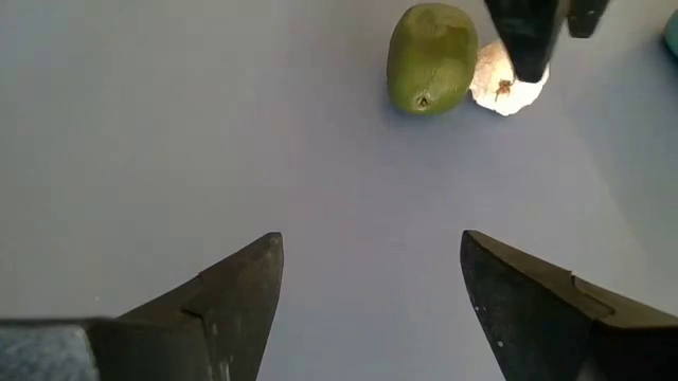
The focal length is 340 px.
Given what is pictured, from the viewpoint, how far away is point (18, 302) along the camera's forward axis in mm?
161

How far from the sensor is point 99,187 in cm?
18.5

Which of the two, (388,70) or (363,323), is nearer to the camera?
(363,323)

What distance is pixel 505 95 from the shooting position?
0.656 ft

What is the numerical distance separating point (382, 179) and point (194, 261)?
111mm

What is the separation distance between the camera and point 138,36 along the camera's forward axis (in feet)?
0.75

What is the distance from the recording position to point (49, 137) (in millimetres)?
195

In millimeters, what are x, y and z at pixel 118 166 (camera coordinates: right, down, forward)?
(-125, -14, 191)

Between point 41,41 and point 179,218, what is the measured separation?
0.16 metres

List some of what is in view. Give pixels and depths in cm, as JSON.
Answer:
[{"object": "lime", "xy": [430, 56], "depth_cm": 18.0}]

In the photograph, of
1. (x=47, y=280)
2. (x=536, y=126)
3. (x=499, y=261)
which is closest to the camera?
(x=499, y=261)

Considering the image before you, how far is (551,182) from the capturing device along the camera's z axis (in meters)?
0.21

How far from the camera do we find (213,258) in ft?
0.57

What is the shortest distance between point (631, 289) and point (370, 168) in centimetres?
15.7

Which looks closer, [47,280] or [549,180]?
[47,280]

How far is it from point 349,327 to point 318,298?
0.02 meters

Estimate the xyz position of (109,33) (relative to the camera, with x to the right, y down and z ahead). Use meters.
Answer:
(-0.155, -0.106, 0.228)

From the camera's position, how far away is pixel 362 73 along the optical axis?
0.23 m
